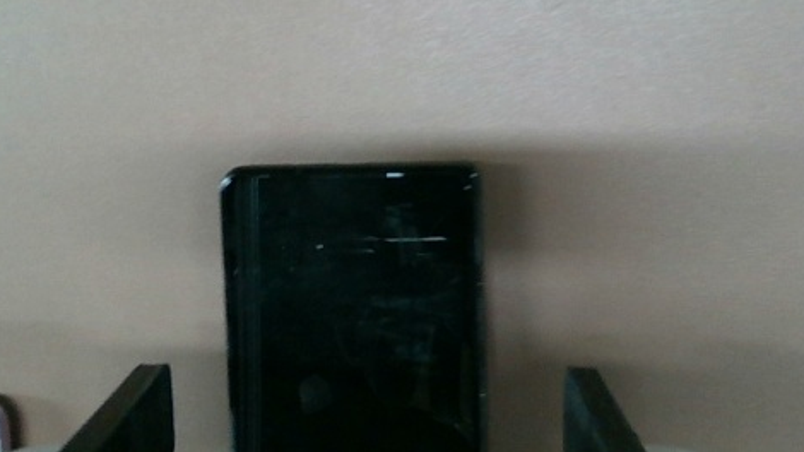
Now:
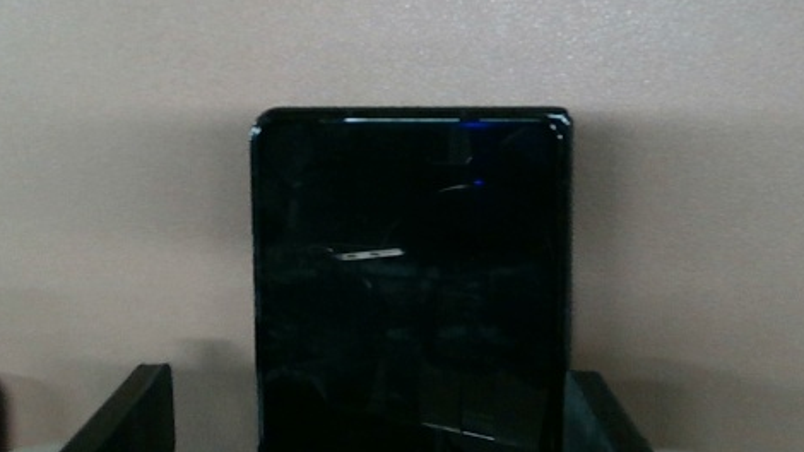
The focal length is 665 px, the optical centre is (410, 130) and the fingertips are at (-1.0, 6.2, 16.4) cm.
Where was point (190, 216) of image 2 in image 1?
[175, 254]
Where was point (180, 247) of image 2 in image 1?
[166, 282]
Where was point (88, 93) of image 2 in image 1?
[86, 156]
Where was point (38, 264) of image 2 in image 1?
[49, 300]
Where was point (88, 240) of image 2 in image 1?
[90, 278]
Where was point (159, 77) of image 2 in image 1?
[145, 142]
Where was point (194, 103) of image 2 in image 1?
[173, 163]
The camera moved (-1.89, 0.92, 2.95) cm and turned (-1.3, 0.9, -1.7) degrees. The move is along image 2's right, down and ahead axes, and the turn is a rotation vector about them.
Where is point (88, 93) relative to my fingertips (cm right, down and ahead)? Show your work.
Same point in image 1: (86, 156)
Lens distortion: small
Corrected for the turn = (86, 156) rotated by (1.3, -0.9, 1.7) degrees = (73, 131)
Disparity in y = 131 − 93 = 38 px
Pixels from centre = 131 − 130 = 1 px
Depth = (focal length × move down − pixels from centre × move ahead) / disparity = (665 × 0.92 − 1 × 2.95) / 38 = (611.8 − 2.95) / 38 = 608.85 / 38 = 16.0 cm
Right of the camera = (x − centre x) × depth / focal length = (88 − 410) × 16.0 / 665 = -7.7 cm
Down from the camera = (y − centre y) × depth / focal length = (93 − 130) × 16.0 / 665 = -0.9 cm
Offset = (right, down, depth) − fingertips = (-7.7, -0.9, 16.0) − (-1.0, 6.2, 16.4) = (-6.7, -7.1, -0.4) cm
Between the fingers? no
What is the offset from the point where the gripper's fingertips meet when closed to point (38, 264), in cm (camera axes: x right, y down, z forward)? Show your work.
Same point in image 1: (49, 300)
Lens distortion: small, but the parallax is too slight for a reliable depth
Depth ≈ 16.6 cm
Right of the camera = (x − centre x) × depth / focal length = (38 − 410) × 16.6 / 665 = -9.3 cm
Down from the camera = (y − centre y) × depth / focal length = (264 − 130) × 16.6 / 665 = 3.3 cm
Offset = (right, down, depth) − fingertips = (-9.3, 3.3, 16.6) − (-1.0, 6.2, 16.4) = (-8.3, -2.9, 0.2) cm
Between the fingers? no
